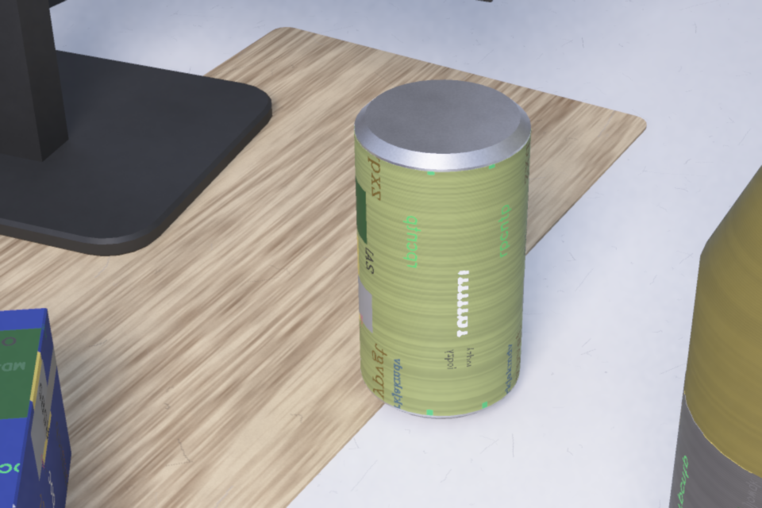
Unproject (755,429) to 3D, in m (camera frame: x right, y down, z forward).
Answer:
(0.087, 0.041, 0.350)

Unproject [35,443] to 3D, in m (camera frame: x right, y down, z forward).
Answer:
(-0.116, 0.063, 0.506)

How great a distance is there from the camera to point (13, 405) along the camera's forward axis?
0.504m

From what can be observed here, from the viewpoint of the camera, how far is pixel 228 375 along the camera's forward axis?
0.630m

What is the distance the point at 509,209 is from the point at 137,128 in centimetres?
29.4

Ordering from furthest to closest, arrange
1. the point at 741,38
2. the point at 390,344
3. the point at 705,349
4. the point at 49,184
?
the point at 741,38 > the point at 49,184 > the point at 390,344 > the point at 705,349

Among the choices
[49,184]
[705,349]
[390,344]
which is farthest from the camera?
[49,184]

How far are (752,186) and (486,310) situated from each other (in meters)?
0.231

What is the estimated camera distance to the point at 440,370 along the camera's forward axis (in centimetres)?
58.6

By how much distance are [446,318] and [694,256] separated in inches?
7.05

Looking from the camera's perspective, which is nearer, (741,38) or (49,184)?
(49,184)

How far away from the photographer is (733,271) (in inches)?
13.67

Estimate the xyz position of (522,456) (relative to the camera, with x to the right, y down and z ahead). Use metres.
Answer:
(0.055, 0.079, 0.588)

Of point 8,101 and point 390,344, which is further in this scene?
point 8,101

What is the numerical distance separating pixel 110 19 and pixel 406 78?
20.1 centimetres

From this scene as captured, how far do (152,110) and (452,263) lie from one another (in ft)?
0.980

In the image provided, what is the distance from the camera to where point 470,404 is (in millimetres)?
598

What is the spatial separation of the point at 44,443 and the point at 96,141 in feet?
0.930

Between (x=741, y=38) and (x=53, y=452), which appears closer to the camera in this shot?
(x=53, y=452)

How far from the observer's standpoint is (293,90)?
0.844 metres

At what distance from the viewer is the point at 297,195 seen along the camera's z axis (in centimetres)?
75.0

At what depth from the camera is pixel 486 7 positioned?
0.937 meters

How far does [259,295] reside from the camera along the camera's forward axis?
678mm
